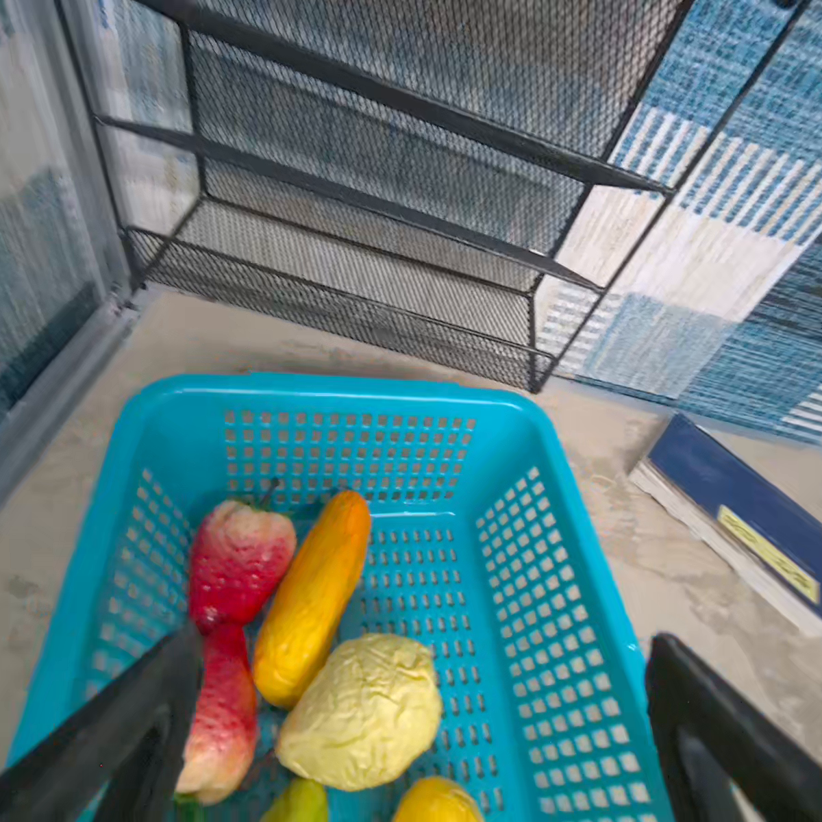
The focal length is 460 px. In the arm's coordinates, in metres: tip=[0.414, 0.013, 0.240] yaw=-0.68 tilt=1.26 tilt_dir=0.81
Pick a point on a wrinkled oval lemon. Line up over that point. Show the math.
Wrinkled oval lemon: at (363, 720)
Going straight down, the gripper lands at: (332, 793)
Gap right in the image ≈ 0.009 m
Gap up in the image ≈ 0.022 m
Image right, in the arm's axes = (cos(yaw), sin(yaw)) = (cos(-0.68), sin(-0.68)) = (0.778, -0.629)
Image up, in the arm's axes = (-sin(yaw), cos(yaw)) = (0.629, 0.778)
Move = gap right × image right + gap up × image up = 0.009 × (0.778, -0.629) + 0.022 × (0.629, 0.778) = (0.021, 0.011) m
Target = tip + move = (0.414, 0.013) + (0.021, 0.011) = (0.435, 0.024) m
Length of the move = √(0.021² + 0.011²) = 0.024 m
Lined up already (within 0.02 m)? 0.024 ≥ 0.02, so no
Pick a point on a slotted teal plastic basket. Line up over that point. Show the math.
Slotted teal plastic basket: at (486, 577)
Going straight down, the gripper lands at: (332, 793)
Gap right in the image ≈ 0.099 m
Gap up in the image ≈ 0.117 m
Image right, in the arm's axes = (cos(yaw), sin(yaw)) = (cos(-0.68), sin(-0.68)) = (0.778, -0.629)
Image up, in the arm's axes = (-sin(yaw), cos(yaw)) = (0.629, 0.778)
Move = gap right × image right + gap up × image up = 0.099 × (0.778, -0.629) + 0.117 × (0.629, 0.778) = (0.151, 0.029) m
Target = tip + move = (0.414, 0.013) + (0.151, 0.029) = (0.565, 0.042) m
Length of the move = √(0.151² + 0.029²) = 0.154 m
Lined up already (within 0.02 m)? 0.154 ≥ 0.02, so no
